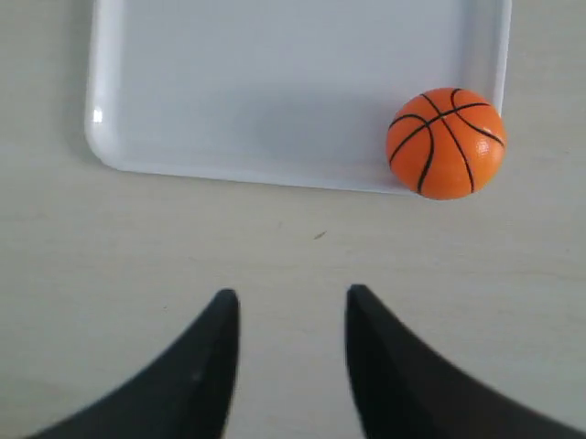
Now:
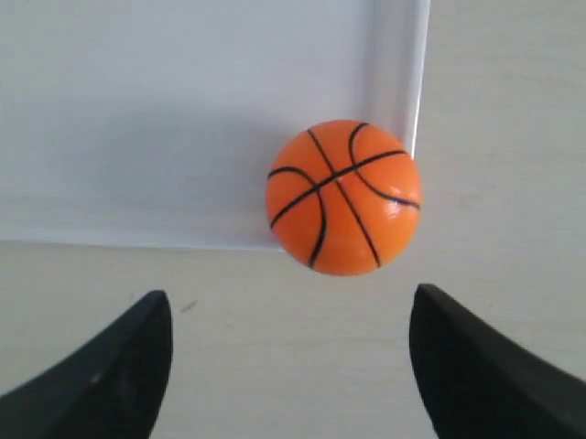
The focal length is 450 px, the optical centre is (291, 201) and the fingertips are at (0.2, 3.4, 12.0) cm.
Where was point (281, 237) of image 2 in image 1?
[397, 167]
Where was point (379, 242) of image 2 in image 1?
[474, 169]
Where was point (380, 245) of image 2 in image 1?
[474, 171]
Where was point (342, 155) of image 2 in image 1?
[446, 103]
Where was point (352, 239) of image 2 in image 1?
[452, 165]
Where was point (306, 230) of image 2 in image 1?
[417, 158]
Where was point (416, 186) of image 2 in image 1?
[501, 131]
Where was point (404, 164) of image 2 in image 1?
[493, 113]
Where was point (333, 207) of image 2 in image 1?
[439, 137]
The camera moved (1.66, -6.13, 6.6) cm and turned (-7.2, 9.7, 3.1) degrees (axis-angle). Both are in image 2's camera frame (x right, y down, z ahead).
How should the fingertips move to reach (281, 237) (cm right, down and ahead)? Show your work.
In image 1: (397, 167)
Lens distortion: small
Without the rotation = (397, 167) rotated by (7.2, -9.7, -3.1) degrees = (317, 107)
Parallax in y = 107 - 237 = -130 px
Pixels from centre = 107 - 201 = -94 px
Depth = (focal length × move down - pixels from centre × move ahead) / parallax = (450 × (-6.13) - (-94) × 6.6) / (-130) = (-2758.5 - (-620.4)) / (-130) = -2138.1 / (-130) = 16.4 cm
Right of the camera = (x - centre x) × depth / focal length = (281 - 291) × 16.4 / 450 = -0.4 cm
Down from the camera = (y - centre y) × depth / focal length = (237 - 201) × 16.4 / 450 = 1.3 cm
Offset = (right, down, depth) - fingertips = (-0.4, 1.3, 16.4) - (0.2, 3.4, 12.0) = (-0.6, -2.1, 4.4) cm
Between the fingers? no
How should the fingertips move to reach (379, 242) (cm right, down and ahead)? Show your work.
In image 1: (474, 169)
Lens distortion: small
Without the rotation = (474, 169) rotated by (7.2, -9.7, -3.1) degrees = (389, 107)
Parallax in y = 107 - 242 = -135 px
Pixels from centre = 107 - 201 = -94 px
Depth = (focal length × move down - pixels from centre × move ahead) / parallax = (450 × (-6.13) - (-94) × 6.6) / (-135) = (-2758.5 - (-620.4)) / (-135) = -2138.1 / (-135) = 15.8 cm
Right of the camera = (x - centre x) × depth / focal length = (379 - 291) × 15.8 / 450 = 3.1 cm
Down from the camera = (y - centre y) × depth / focal length = (242 - 201) × 15.8 / 450 = 1.4 cm
Offset = (right, down, depth) - fingertips = (3.1, 1.4, 15.8) - (0.2, 3.4, 12.0) = (2.9, -2.0, 3.8) cm
Between the fingers? no
